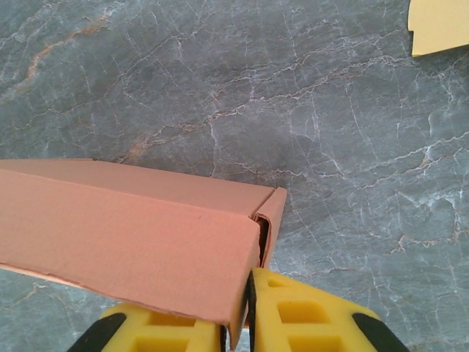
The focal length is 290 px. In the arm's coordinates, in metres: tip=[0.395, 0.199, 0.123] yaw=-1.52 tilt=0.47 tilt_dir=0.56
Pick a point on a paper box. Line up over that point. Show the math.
Paper box: at (162, 241)
Spot straight below the gripper: (238, 281)
Gap right in the image ≈ -0.019 m
Gap up in the image ≈ 0.017 m
Image right, in the arm's axes = (cos(yaw), sin(yaw)) = (cos(-1.52), sin(-1.52)) = (0.051, -0.999)
Image up, in the arm's axes = (-sin(yaw), cos(yaw)) = (0.999, 0.051)
Move = gap right × image right + gap up × image up = -0.019 × (0.051, -0.999) + 0.017 × (0.999, 0.051) = (0.016, 0.020) m
Target = tip + move = (0.395, 0.199) + (0.016, 0.020) = (0.411, 0.219) m
Distance to move = √(0.016² + 0.020²) = 0.026 m
Lined up to begin with (within 0.02 m)? 0.026 ≥ 0.02, so no
